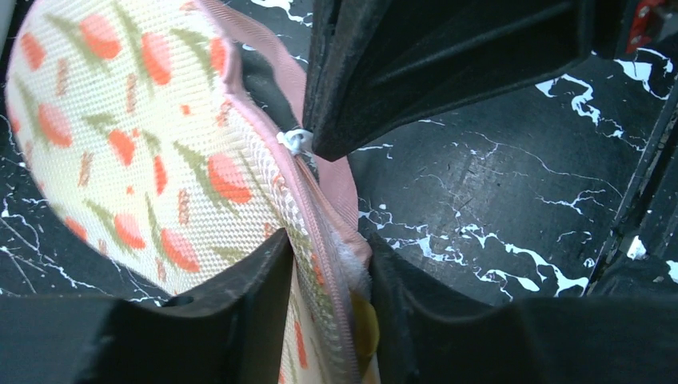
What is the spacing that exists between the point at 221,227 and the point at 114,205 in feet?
0.286

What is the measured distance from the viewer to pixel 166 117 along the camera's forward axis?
167mm

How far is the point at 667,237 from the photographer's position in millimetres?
228

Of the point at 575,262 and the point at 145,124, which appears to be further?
the point at 575,262

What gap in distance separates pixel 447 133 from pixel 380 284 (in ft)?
0.559

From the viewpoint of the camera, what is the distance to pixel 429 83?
0.317ft

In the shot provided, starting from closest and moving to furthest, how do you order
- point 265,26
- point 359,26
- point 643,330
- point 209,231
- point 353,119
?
1. point 643,330
2. point 359,26
3. point 353,119
4. point 209,231
5. point 265,26

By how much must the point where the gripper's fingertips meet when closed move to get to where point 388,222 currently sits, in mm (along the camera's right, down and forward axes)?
(41, 0, 91)

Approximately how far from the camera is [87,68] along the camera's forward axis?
184mm

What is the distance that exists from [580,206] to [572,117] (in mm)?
61

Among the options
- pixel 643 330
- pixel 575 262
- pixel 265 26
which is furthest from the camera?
pixel 265 26

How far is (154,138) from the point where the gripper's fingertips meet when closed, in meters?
0.104

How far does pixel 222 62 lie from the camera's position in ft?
0.471

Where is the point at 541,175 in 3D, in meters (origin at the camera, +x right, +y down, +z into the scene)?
(0.143, -0.013, 0.234)

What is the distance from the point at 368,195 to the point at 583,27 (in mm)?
175

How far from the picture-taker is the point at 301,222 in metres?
0.110

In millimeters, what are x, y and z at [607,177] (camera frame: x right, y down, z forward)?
(186, -12, 231)

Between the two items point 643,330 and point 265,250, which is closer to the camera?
point 643,330

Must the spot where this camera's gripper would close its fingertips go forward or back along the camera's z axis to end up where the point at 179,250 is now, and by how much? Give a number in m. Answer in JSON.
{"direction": "forward", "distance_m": 0.034}

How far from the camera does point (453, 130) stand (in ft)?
0.788

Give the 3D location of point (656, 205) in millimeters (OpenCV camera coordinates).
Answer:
(217, 7, 229)

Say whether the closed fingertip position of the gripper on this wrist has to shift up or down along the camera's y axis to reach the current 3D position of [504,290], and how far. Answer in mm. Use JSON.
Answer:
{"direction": "down", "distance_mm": 46}

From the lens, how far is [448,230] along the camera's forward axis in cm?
23.7

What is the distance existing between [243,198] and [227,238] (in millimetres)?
26

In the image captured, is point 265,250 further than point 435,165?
No

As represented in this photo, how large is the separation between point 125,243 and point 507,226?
246 millimetres

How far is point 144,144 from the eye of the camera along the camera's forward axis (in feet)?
0.595
